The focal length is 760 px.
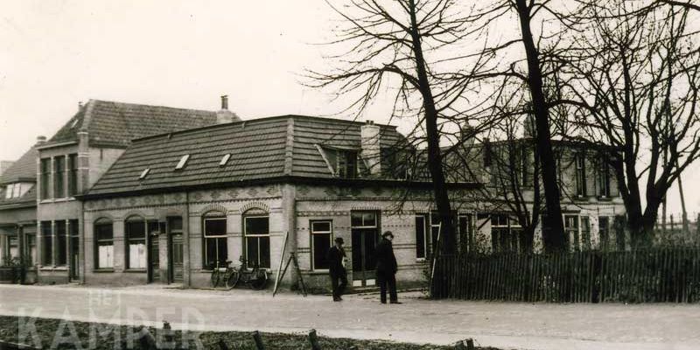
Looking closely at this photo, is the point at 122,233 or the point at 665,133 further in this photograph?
the point at 122,233

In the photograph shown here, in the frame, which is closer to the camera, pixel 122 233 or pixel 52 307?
pixel 52 307

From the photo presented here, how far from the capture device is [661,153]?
27234mm

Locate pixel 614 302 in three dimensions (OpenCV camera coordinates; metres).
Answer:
(5.82, 2.80, 16.81)

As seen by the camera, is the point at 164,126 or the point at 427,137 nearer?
the point at 427,137

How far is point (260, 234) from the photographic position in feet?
85.2

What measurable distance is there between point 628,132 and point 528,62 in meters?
7.40

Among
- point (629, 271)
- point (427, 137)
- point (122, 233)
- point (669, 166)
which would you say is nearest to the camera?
point (629, 271)

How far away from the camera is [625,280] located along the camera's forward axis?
16.8 metres

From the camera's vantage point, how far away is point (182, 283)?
1131 inches

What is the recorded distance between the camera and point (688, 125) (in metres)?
24.1

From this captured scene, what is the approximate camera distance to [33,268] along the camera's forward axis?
3706 centimetres

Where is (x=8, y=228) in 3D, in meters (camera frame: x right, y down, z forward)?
(-17.81, 2.80, 39.88)

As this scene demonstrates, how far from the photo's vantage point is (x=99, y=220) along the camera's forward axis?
32.2 meters

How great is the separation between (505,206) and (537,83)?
16.7 meters

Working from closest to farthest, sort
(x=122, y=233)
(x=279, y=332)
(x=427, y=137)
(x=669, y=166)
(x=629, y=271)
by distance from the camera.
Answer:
(x=279, y=332) < (x=629, y=271) < (x=427, y=137) < (x=669, y=166) < (x=122, y=233)

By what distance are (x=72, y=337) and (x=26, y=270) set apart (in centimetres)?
2642

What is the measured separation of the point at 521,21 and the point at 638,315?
7.77 meters

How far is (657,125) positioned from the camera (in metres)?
25.7

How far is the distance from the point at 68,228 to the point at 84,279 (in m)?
3.31

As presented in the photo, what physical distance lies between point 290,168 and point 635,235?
11.0m

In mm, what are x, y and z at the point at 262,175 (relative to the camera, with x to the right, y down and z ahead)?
(-2943, 15, 25859)

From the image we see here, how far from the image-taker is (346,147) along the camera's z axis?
1089 inches
